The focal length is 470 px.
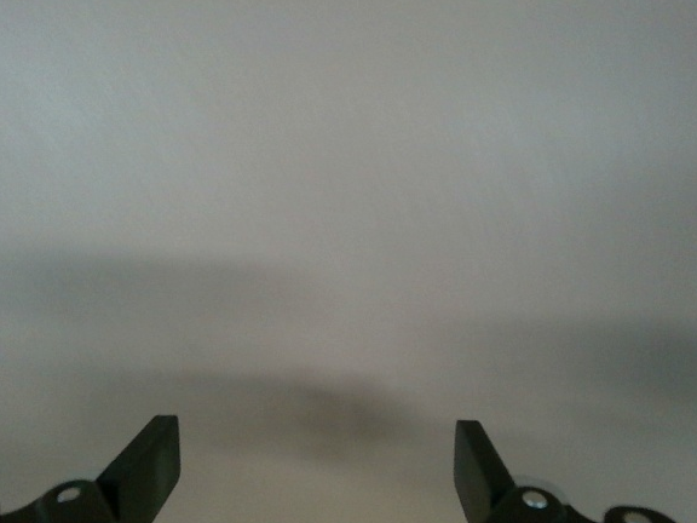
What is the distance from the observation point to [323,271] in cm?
22.7

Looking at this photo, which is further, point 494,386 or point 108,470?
point 494,386

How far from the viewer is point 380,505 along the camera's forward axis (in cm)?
23.7

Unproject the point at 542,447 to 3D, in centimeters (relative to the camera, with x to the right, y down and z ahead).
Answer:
(9.7, 9.3, 23.3)

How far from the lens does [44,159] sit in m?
0.225

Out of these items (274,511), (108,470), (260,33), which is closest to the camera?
(108,470)

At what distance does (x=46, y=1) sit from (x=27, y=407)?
19.8 centimetres

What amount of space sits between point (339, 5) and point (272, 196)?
9.3cm

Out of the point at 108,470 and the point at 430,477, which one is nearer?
the point at 108,470

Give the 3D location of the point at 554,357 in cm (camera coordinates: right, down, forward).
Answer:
(10.1, 4.7, 22.8)

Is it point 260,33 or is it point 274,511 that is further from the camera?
point 274,511

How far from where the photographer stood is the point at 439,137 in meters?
0.220

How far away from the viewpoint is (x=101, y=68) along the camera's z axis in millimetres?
220

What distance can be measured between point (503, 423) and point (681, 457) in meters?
0.091

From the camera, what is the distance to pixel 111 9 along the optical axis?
0.218 metres

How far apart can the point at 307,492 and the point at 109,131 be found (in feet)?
0.667

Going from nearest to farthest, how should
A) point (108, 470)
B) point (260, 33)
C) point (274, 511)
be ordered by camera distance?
point (108, 470), point (260, 33), point (274, 511)

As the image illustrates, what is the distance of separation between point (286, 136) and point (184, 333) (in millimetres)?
108

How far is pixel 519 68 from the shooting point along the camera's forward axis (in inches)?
8.52

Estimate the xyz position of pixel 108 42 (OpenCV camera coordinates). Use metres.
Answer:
(-0.113, -0.103, 0.219)

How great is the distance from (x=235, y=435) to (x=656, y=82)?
263 mm

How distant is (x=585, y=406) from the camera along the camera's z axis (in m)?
0.231

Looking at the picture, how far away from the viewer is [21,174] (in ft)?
0.741
